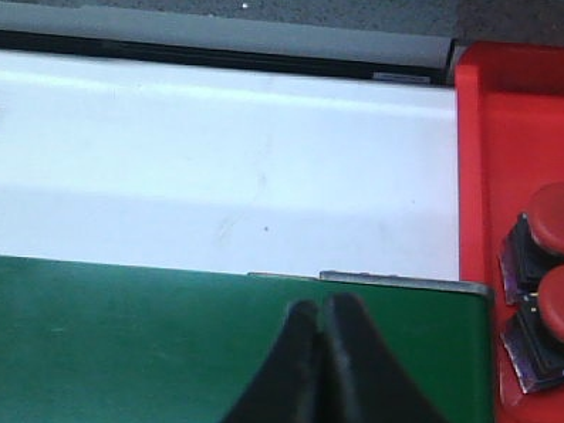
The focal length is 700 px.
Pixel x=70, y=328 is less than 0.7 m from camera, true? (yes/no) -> Yes.
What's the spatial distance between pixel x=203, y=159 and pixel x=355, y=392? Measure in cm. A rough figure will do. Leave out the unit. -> 36
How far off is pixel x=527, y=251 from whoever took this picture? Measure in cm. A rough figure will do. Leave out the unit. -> 35
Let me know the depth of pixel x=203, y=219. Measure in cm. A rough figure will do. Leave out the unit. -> 41
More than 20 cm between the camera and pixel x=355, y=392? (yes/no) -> No.
